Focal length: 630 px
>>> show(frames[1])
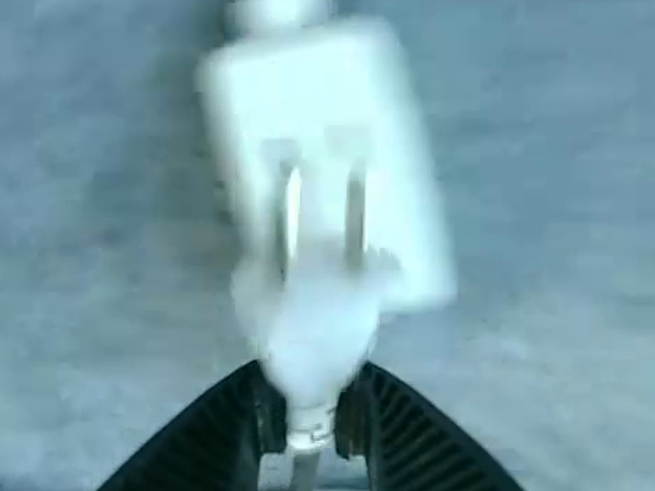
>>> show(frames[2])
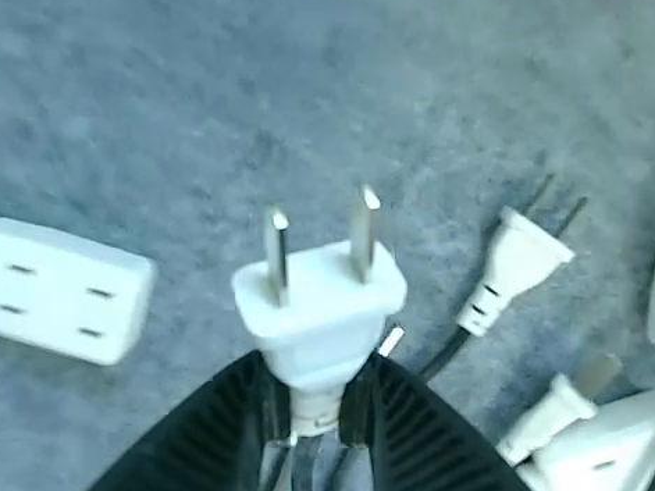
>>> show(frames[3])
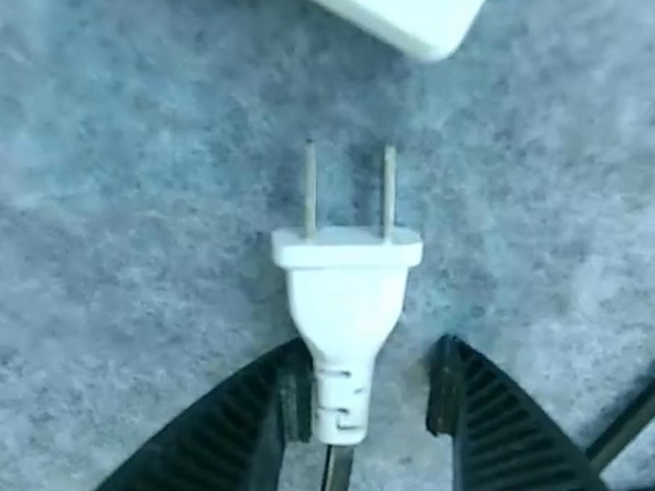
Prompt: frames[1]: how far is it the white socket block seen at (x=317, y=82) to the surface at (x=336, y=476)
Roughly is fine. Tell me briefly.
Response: 97 mm or so.

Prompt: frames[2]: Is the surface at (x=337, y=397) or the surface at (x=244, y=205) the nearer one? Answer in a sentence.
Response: That would be the surface at (x=337, y=397).

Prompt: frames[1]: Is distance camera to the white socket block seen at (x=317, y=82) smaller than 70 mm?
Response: No.

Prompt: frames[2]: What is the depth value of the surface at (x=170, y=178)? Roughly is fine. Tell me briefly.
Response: Close to 188 mm.

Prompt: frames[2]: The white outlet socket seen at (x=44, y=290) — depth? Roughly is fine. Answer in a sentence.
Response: The depth is 174 mm.

